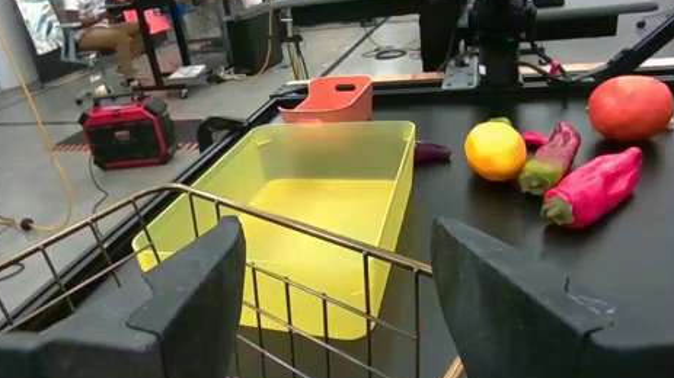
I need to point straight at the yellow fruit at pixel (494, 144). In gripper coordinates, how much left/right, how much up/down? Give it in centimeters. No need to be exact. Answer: right 18 cm, down 9 cm
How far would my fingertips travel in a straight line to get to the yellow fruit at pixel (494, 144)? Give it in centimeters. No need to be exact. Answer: 40 cm
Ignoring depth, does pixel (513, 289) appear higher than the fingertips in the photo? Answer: no
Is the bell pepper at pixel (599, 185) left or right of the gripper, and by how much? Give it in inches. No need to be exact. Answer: right 10 in
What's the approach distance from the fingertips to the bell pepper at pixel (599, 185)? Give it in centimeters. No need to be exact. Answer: 27 cm
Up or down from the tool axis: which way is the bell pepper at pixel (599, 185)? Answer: down
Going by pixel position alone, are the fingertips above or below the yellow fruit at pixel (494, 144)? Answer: below
